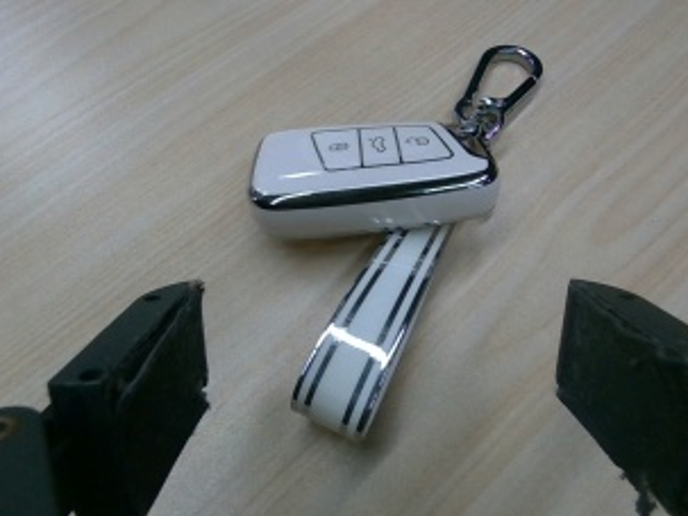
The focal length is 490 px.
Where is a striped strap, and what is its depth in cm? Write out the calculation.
Location: (368, 330)
Opposite edges: (325, 425), (407, 230)
Apparent span = sqrt((407 - 325)^2 + (425 - 230)^2) = 212 px
Actual span ≈ 5.3 cm
Depth = focal length * actual span / apparent span = 490 * 5.3 / 212 = 12.2 cm
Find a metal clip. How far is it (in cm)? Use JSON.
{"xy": [500, 80], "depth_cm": 17.2}
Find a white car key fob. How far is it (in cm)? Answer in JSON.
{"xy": [368, 178], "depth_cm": 12.5}
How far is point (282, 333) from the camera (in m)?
0.132
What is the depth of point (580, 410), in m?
0.088
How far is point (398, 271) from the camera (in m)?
0.123
